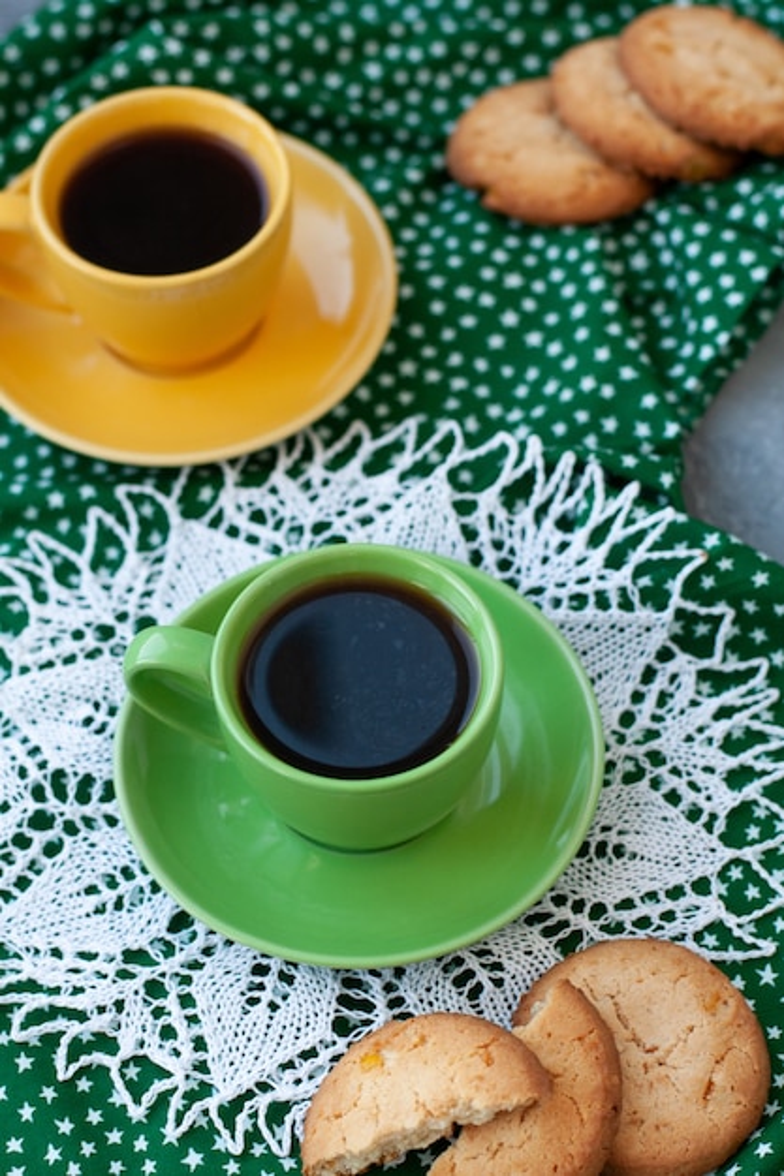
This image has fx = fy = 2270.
Give me the depth of the green saucer located at (401, 878). about 56.4 cm
Looking at this photo, is the round cookie located at (536, 162) or the green cup handle located at (175, 679) farther from where the picture was taken? the round cookie
In terms of distance from the camera, does the green ceramic cup located at (316, 791) exceed pixel (613, 307)? no
How much farther from the camera is pixel (219, 64) than pixel (704, 857)? about 13.7 cm
How far does the camera sit from pixel (376, 603)? about 56.0 cm
Can you estimate how far the green ceramic cup located at (316, 791) is from the round cookie located at (536, 162)? about 25.5 cm
